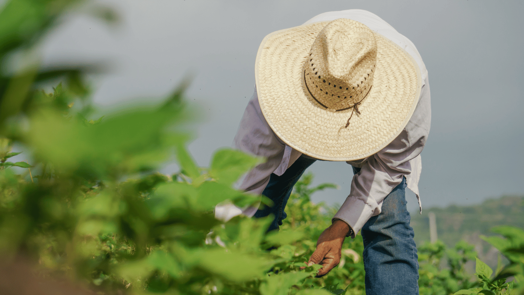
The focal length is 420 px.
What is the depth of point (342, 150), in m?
1.042
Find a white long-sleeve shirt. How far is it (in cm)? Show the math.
Location: (371, 166)
Opposite edges: (215, 210), (429, 107)
Apparent size = √((429 - 215)² + (210 - 107)²) = 237 px
Actual size ≈ 66.2 cm
Distance from the camera = focal length × actual size / apparent size = 420 × 66.2 / 237 = 117.3 cm
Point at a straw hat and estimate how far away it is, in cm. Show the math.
Location: (335, 89)
Opposite edges: (255, 73), (415, 105)
Apparent size = √((415 - 255)² + (105 - 73)²) = 163 px
Actual size ≈ 41.3 cm
Distance from the camera = focal length × actual size / apparent size = 420 × 41.3 / 163 = 106.4 cm
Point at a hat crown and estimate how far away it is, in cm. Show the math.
Location: (341, 64)
Opposite edges: (329, 108), (353, 21)
Apparent size = √((353 - 329)² + (108 - 21)²) = 90 px
Actual size ≈ 21.7 cm
Distance from the camera = focal length × actual size / apparent size = 420 × 21.7 / 90 = 101.3 cm
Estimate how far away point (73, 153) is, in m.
0.329
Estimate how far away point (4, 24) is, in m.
0.336
